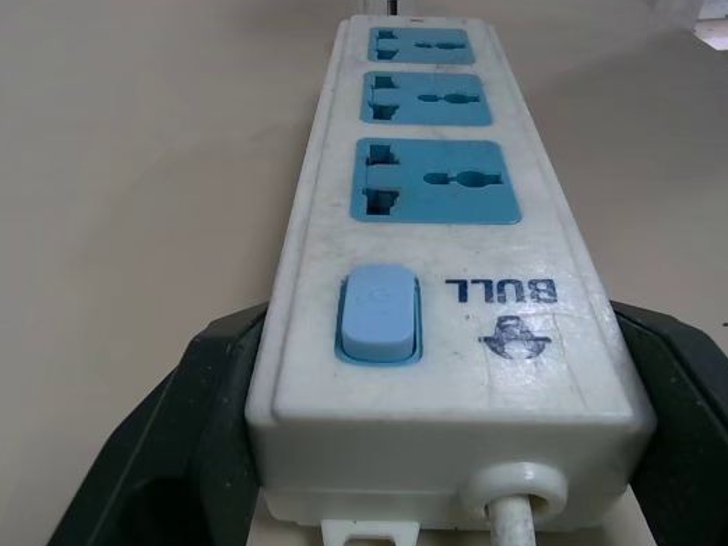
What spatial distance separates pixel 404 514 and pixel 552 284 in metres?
0.044

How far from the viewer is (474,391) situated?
0.075m

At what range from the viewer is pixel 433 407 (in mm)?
74

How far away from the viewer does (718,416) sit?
6.2cm

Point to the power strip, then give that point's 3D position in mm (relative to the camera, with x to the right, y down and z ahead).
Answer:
(442, 238), at (14, -6, 100)

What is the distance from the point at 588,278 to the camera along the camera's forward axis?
9.1 cm

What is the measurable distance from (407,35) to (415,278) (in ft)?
0.403

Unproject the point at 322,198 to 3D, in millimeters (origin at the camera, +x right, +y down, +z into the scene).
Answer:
(-8, -15, 111)

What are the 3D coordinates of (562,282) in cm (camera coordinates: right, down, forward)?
(3.3, 0.2, 9.0)

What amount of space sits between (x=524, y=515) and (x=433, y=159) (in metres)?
0.074

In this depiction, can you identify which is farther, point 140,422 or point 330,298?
point 330,298

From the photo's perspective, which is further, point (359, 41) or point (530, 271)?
point (359, 41)

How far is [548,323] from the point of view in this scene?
84 millimetres

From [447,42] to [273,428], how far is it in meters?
0.148

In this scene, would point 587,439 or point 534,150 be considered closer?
point 587,439

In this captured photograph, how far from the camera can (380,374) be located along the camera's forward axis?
0.077m

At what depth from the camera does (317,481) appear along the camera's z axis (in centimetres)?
8.2

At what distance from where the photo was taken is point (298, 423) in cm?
7.3
